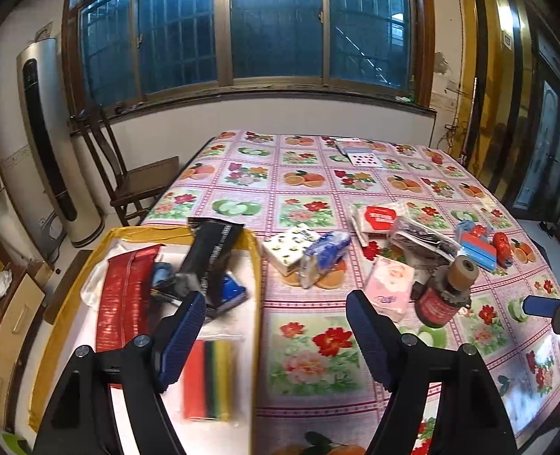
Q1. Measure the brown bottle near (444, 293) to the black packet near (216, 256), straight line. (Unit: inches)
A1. 10.0

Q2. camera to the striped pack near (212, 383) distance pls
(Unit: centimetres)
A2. 15.9

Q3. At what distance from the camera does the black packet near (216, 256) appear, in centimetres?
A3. 24.1

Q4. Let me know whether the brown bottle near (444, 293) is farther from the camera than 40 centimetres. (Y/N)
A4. N.

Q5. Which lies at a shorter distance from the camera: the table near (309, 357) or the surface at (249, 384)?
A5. surface at (249, 384)

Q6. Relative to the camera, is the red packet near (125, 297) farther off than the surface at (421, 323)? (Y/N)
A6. N.

